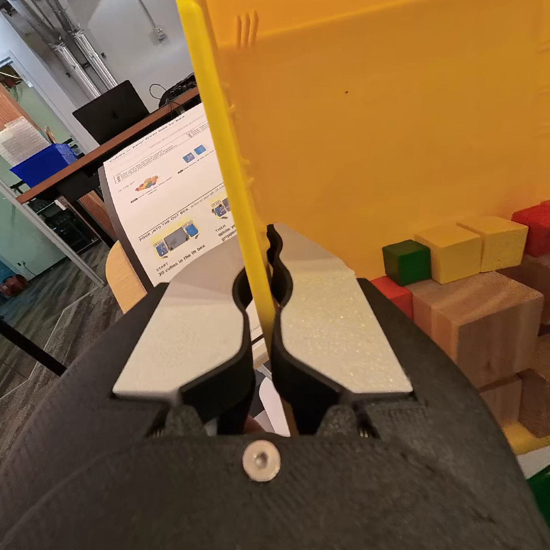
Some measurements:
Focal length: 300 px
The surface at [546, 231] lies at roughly 17 centimeters from the camera.
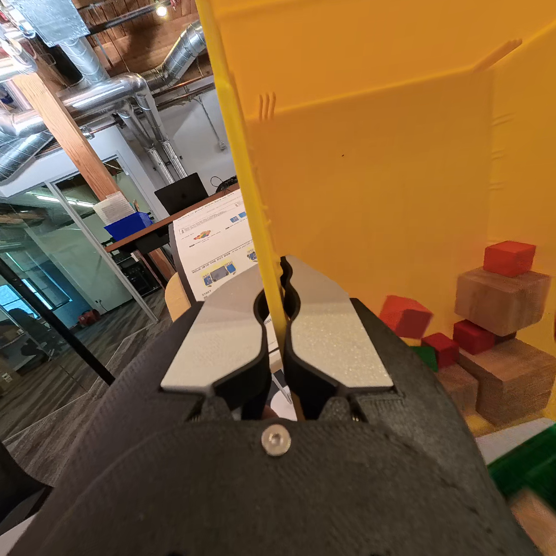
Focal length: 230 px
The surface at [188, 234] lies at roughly 49 centimeters from the camera.
